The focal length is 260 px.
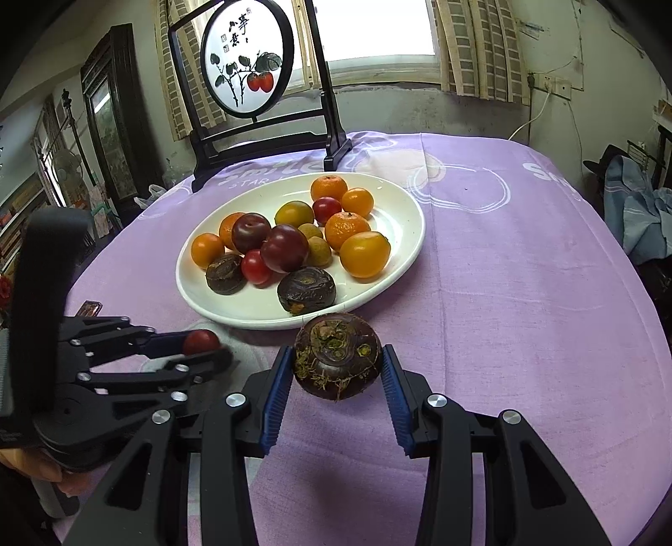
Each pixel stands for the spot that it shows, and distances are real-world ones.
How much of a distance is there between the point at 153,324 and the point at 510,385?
0.322 meters

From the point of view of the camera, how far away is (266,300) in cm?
21.5

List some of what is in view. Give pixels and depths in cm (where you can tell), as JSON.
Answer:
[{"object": "dark brown water chestnut", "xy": [337, 361]}, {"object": "black-framed round painted screen", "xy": [246, 72], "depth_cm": 35.9}, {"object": "white oval plate", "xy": [403, 210], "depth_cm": 25.9}]

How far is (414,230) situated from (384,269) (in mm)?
52

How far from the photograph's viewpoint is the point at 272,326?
0.161 m

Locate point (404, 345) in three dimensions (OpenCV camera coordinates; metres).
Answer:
(0.046, 0.041, 0.170)

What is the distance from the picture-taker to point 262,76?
35.3 centimetres

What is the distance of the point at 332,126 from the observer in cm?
41.4

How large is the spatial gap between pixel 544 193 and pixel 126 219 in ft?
7.244

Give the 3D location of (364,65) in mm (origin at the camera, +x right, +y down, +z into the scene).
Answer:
(109, -895, 762)

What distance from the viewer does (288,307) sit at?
17.9 centimetres

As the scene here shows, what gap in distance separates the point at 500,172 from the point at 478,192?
9.4cm

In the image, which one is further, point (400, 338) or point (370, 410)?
point (400, 338)

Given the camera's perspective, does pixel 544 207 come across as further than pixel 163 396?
Yes

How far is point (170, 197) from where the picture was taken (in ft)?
1.653

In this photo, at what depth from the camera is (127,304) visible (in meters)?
0.257

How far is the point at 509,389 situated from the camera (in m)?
0.128

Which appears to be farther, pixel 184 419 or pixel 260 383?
pixel 260 383
